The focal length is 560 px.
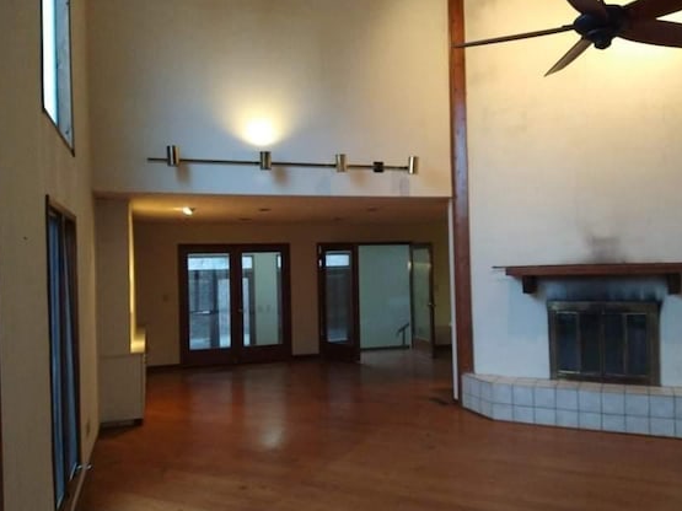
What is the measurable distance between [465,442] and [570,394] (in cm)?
114

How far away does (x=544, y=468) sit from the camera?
163 inches

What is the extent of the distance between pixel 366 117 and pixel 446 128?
0.86 meters

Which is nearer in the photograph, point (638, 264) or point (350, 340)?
point (638, 264)

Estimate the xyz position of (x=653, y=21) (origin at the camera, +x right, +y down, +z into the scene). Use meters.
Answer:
(1.80, -1.35, 3.32)

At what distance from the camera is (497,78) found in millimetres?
5612

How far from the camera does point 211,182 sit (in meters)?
5.17

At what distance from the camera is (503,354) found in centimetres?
560

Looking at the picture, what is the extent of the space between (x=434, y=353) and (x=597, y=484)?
522cm

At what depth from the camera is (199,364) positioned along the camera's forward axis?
8512mm

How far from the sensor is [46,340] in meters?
2.58

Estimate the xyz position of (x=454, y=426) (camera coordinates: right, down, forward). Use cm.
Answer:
(105, 159, 522)

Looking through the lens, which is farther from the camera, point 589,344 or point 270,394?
point 270,394

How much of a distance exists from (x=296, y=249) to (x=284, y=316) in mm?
1085

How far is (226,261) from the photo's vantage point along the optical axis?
8804mm

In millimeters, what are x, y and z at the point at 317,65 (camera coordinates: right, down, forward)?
(-228, -1846, 5522)

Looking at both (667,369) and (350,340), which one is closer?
(667,369)

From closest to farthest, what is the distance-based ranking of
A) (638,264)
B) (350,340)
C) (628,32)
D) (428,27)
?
1. (628,32)
2. (638,264)
3. (428,27)
4. (350,340)

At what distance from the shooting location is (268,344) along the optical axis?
8956 millimetres

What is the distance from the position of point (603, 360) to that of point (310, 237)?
5.07 metres

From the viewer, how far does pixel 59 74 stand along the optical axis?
144 inches

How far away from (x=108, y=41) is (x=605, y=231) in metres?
4.75

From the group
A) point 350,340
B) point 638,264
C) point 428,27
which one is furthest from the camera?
point 350,340
